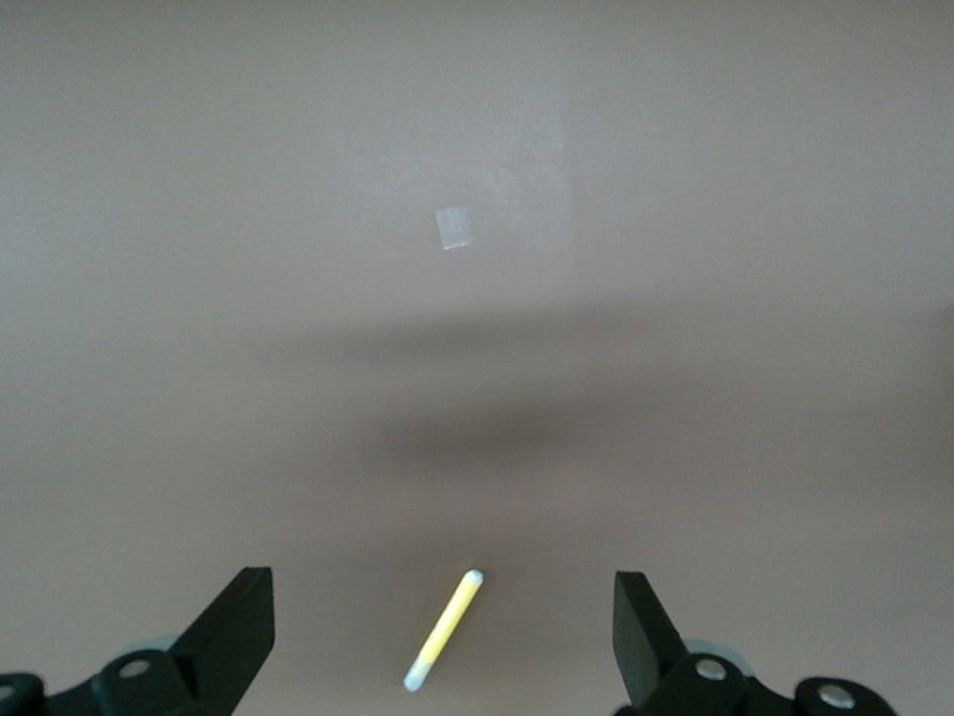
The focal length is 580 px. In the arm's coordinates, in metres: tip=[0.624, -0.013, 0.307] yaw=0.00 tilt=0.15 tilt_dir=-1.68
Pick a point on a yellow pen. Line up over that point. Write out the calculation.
Yellow pen: pixel (443, 631)
Going straight down, the gripper lands at: (474, 349)
Gap right in the picture ≈ -0.034 m
Gap up in the picture ≈ -0.255 m
Picture right, in the arm's axes = (cos(yaw), sin(yaw)) = (cos(0.00), sin(0.00)) = (1.000, 0.000)
Picture up, in the arm's axes = (-sin(yaw), cos(yaw)) = (0.000, 1.000)
Move = gap right * picture right + gap up * picture up = -0.034 * (1.000, 0.000) + (-0.255) * (0.000, 1.000) = (-0.034, -0.255) m
Goal = tip + move = (0.624, -0.013) + (-0.034, -0.255) = (0.590, -0.268) m
Distance to move = sqrt((-0.034)^2 + (-0.255)^2) = 0.257 m
Lined up to begin with (within 0.02 m)? 0.257 >= 0.02, so no
